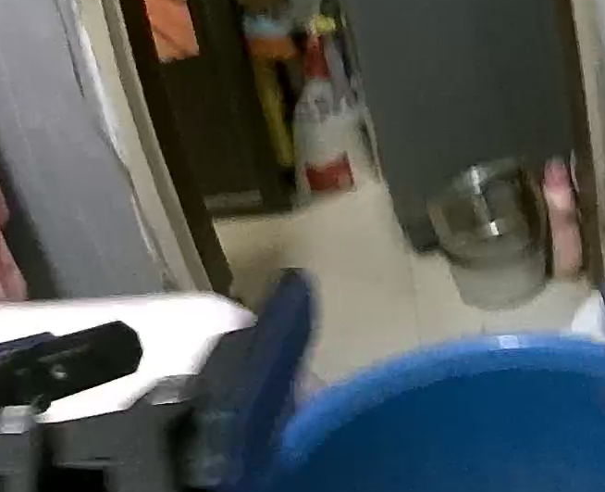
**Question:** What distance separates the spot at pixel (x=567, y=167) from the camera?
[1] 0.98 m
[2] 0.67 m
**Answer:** [1]

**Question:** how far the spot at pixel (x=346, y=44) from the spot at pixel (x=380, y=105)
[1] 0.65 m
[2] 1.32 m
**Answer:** [1]

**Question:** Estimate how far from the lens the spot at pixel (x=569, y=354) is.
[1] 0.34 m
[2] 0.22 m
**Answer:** [1]

